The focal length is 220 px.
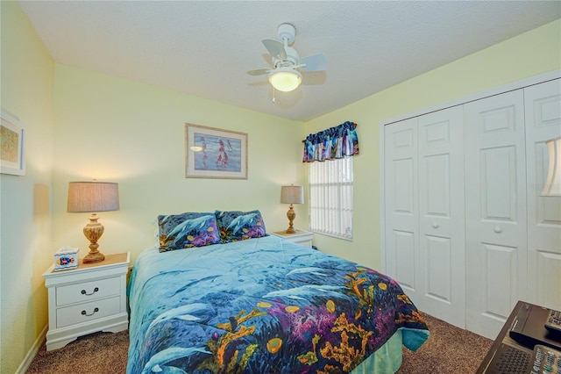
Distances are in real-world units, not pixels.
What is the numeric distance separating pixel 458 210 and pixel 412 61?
4.95 feet

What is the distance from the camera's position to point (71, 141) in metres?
2.29

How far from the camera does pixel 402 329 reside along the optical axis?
1573mm

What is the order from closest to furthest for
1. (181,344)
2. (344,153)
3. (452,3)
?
1. (181,344)
2. (452,3)
3. (344,153)

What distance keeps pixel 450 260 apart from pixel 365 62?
212 centimetres

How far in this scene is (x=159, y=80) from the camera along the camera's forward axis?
2561 mm

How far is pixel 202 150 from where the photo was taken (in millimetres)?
3031

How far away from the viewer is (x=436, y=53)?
80.8 inches

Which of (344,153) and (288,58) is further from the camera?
(344,153)

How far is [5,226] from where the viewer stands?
1439mm

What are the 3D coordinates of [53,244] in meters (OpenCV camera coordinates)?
(-2.23, 0.57, 2.21)

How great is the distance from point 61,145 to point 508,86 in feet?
13.6

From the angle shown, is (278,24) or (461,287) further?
(461,287)

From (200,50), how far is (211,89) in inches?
31.0

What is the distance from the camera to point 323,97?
2979 mm

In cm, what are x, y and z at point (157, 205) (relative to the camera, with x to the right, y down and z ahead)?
(-150, 23, 273)

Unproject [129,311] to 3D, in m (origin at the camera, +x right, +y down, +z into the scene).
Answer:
(-1.57, 1.29, 2.33)

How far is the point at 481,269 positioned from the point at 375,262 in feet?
3.52

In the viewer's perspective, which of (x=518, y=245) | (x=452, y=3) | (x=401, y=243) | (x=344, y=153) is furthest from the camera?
(x=344, y=153)

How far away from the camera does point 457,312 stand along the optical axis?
216 cm

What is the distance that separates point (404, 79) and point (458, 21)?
33.6 inches

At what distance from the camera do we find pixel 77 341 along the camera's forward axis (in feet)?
6.36

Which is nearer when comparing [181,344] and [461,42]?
[181,344]
